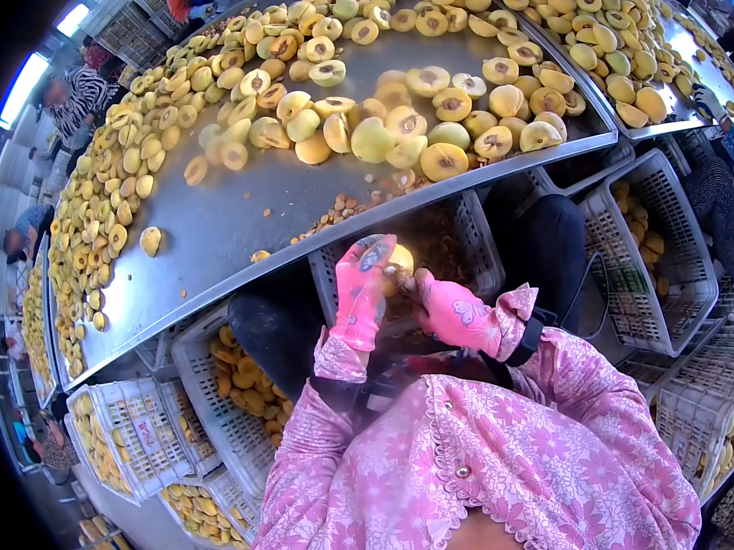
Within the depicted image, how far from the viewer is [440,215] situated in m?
0.805

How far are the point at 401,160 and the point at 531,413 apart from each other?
1.203 ft

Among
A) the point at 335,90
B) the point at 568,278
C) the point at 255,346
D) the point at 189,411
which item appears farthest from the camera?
the point at 189,411

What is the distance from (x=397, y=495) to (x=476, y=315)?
8.15 inches

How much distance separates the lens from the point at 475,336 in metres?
0.288

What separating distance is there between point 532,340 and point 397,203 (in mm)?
246

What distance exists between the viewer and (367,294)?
1.007ft

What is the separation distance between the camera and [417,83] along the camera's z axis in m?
0.400

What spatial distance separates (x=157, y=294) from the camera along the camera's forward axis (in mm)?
541

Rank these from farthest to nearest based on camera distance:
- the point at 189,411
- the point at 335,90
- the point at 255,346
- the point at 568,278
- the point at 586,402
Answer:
the point at 189,411, the point at 335,90, the point at 255,346, the point at 568,278, the point at 586,402

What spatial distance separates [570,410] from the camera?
245 millimetres

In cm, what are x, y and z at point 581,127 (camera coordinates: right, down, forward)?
(41.1, -30.0, 37.9)

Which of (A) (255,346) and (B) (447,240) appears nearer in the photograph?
(A) (255,346)

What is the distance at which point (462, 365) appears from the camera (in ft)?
1.167

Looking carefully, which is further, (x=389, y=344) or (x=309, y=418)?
(x=389, y=344)

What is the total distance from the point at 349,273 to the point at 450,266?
1.520 ft

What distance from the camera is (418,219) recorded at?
2.709 ft

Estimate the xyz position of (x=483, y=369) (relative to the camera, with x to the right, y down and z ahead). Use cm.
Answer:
(15.5, 12.9, 34.5)

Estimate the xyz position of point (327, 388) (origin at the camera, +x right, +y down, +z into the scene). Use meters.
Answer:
(-0.047, 0.128, 0.300)

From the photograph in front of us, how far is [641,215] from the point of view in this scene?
576 millimetres

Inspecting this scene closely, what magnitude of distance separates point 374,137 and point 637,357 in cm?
110.7

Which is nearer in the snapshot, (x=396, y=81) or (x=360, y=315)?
(x=360, y=315)

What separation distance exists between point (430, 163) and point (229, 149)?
391 millimetres
